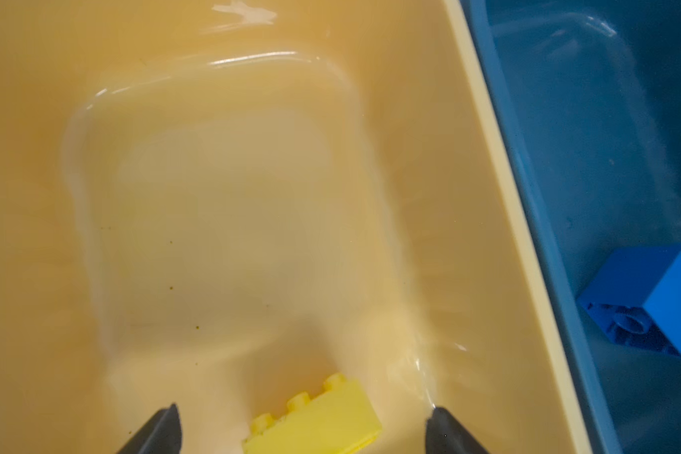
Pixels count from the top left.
If the arm reached for the image centre instead of the blue brick @ 655,297, which way would it be off from the blue brick @ 655,297, right or left?
left

Judging by the camera image, is 'the gripper is not to the left of the blue brick @ 655,297' true or false?
false

